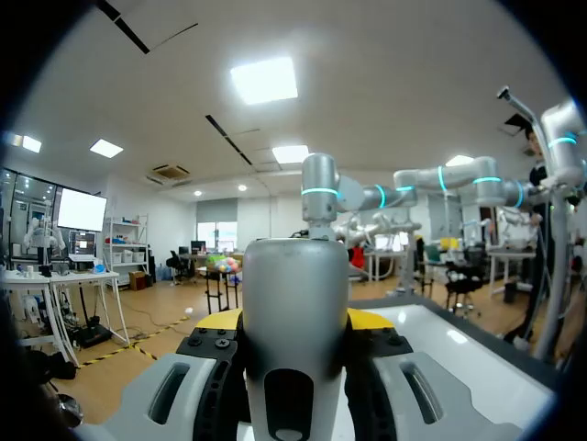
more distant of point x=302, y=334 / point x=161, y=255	Point x=161, y=255
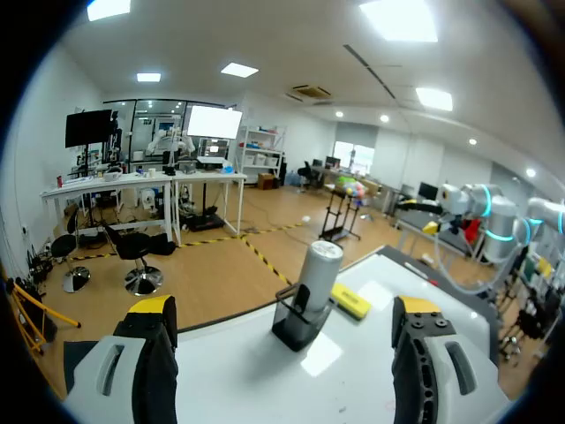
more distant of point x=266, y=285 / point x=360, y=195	Point x=360, y=195
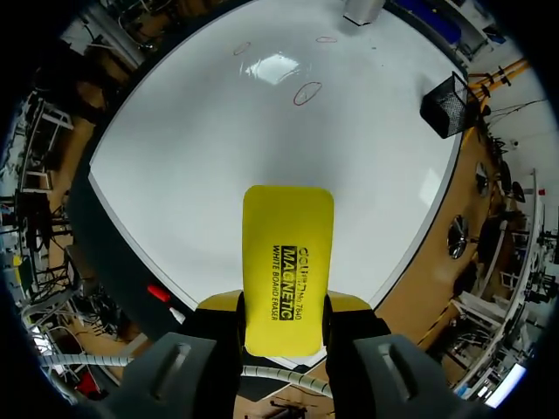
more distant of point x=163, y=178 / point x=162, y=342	Point x=163, y=178
